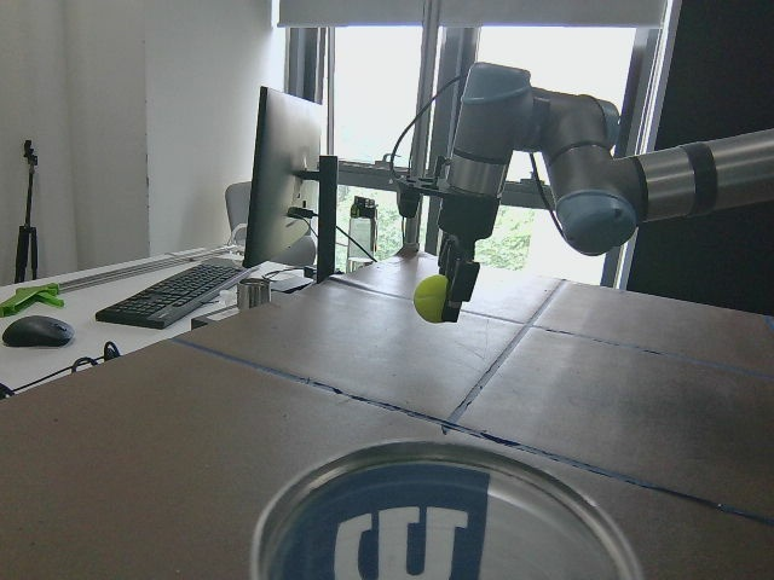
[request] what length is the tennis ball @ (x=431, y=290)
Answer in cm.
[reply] Probably 5.6 cm.
